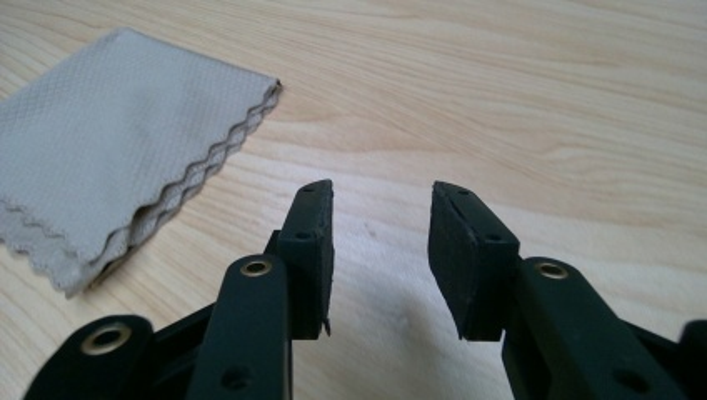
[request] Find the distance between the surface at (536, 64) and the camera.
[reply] approx. 0.194 m
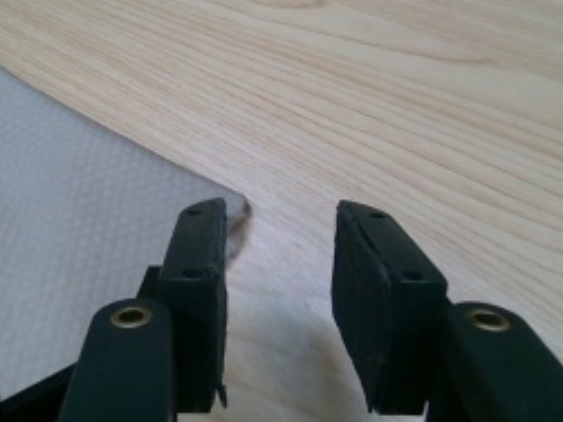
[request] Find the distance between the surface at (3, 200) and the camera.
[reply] approx. 0.143 m
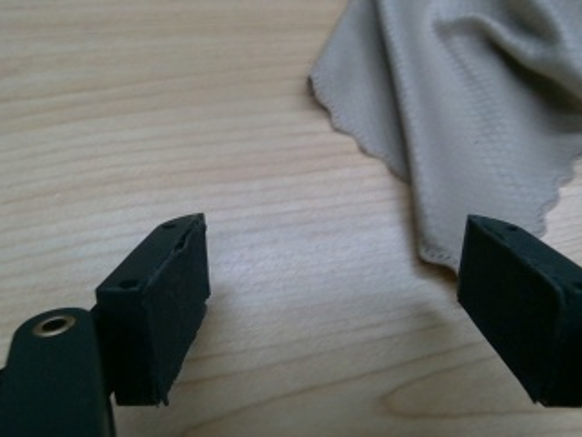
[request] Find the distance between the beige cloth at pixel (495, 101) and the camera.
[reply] approx. 0.148 m
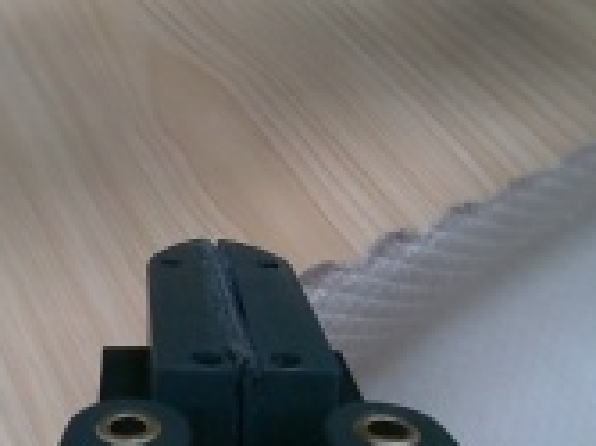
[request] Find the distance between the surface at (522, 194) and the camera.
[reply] approx. 0.203 m
